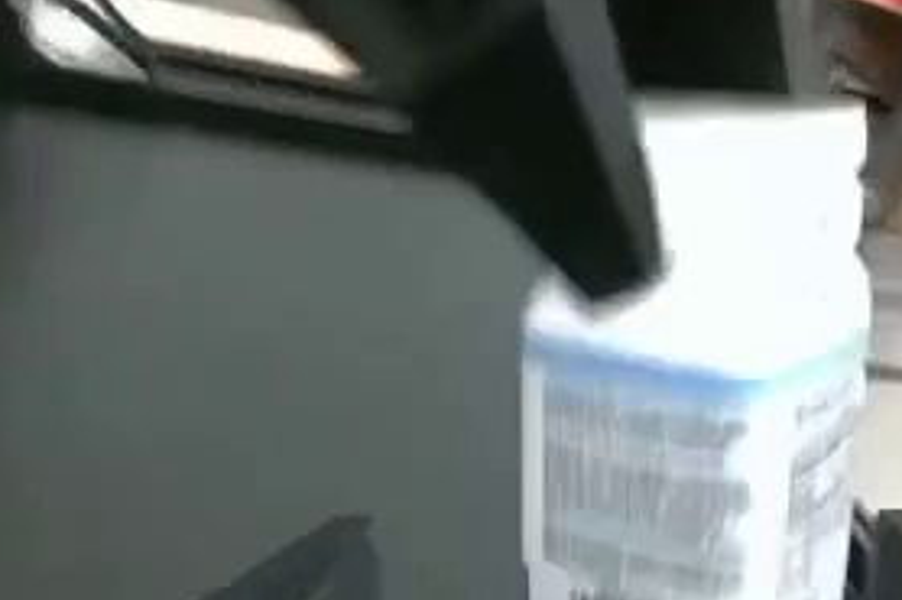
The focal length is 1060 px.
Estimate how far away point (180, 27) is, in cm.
66.0
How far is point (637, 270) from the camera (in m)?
0.126
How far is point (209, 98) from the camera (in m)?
0.599
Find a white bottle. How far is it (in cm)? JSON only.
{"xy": [692, 384], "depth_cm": 12.4}
